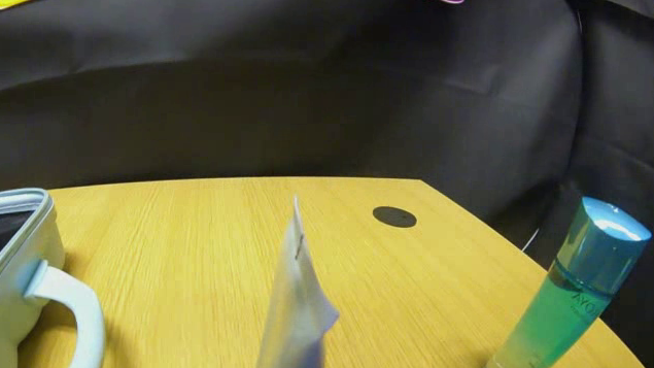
1. How far away from the viewer does the spot at pixel column 143, row 185 sit? Tell me briefly.
380 mm.
2. Which of these is closer to the viewer: the spot at pixel column 180, row 175 or the spot at pixel column 421, row 348? Answer in a sentence.
It's the spot at pixel column 421, row 348.
3. What's the depth of the spot at pixel column 267, row 35 in this frame? Answer in a sentence.
It's 388 mm away.
4. What is the depth value of the spot at pixel column 12, row 243? Tell me briefly.
Maybe 120 mm.
5. How far does the spot at pixel column 156, row 126 lie from the point of view of this shot? Answer in a sentence.
Its depth is about 382 mm.
6. Report the depth value at the spot at pixel column 376, row 223. Tell me briefly.
Close to 347 mm.
